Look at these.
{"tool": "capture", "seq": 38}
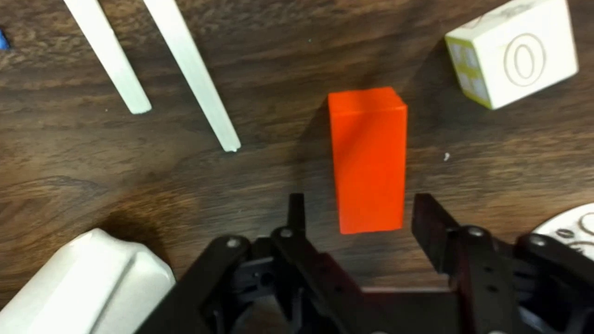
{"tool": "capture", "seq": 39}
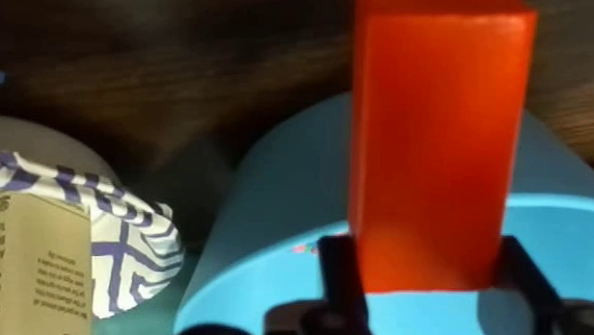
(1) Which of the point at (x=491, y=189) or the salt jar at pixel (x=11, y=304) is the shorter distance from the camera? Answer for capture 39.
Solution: point at (x=491, y=189)
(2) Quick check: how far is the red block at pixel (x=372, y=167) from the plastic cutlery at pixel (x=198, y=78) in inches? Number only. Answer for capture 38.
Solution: 3.4
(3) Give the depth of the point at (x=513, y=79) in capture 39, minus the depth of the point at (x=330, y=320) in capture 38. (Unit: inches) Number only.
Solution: 2.5
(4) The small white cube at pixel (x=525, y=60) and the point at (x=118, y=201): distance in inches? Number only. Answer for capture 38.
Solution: 7.9
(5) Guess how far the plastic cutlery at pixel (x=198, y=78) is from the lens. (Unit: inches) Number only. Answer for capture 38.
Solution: 6.0
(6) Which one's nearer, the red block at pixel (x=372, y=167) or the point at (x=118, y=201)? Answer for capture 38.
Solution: red block at pixel (x=372, y=167)
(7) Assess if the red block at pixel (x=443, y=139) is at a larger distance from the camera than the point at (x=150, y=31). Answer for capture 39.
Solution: no
